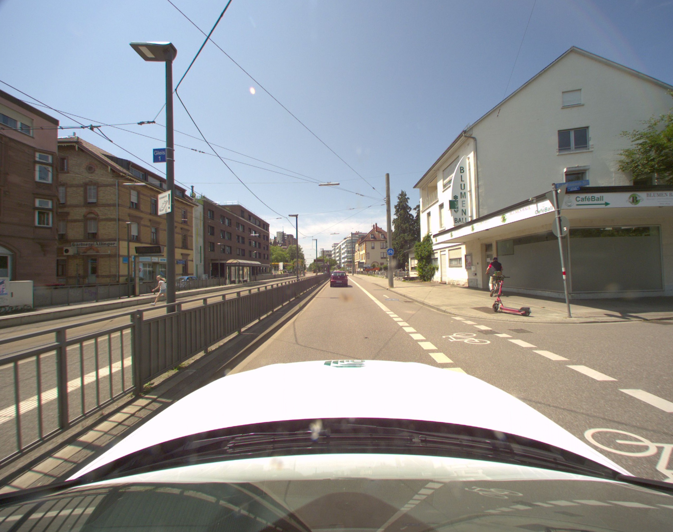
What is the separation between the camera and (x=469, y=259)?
16.8 metres

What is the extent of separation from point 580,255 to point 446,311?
18.7ft

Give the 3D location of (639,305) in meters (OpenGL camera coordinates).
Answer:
(9.47, -1.28, -7.98)

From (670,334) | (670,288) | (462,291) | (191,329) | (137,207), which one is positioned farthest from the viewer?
(137,207)

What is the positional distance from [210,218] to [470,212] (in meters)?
44.5

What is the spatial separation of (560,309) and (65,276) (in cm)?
4069

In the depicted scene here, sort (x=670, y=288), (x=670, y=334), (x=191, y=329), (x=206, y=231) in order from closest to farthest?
1. (x=191, y=329)
2. (x=670, y=334)
3. (x=670, y=288)
4. (x=206, y=231)

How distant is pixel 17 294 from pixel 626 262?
24124 millimetres

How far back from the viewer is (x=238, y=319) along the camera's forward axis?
5.63 meters

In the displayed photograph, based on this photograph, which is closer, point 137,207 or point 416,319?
point 416,319

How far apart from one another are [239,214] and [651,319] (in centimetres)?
6254

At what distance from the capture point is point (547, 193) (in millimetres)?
7478

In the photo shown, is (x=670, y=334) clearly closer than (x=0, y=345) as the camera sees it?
Yes

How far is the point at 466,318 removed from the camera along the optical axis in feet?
25.2

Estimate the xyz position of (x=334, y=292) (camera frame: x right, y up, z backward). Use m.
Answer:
(-0.52, -1.97, -17.75)

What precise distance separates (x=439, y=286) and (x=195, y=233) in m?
38.8

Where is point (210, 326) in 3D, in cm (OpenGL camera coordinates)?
(-230, -108, -444)

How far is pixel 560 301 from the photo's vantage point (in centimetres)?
917

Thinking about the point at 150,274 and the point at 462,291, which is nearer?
the point at 462,291

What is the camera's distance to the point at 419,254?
25359 millimetres

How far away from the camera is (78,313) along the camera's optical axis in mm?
10792

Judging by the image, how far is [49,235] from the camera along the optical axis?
775 inches

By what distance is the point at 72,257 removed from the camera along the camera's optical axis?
2651cm
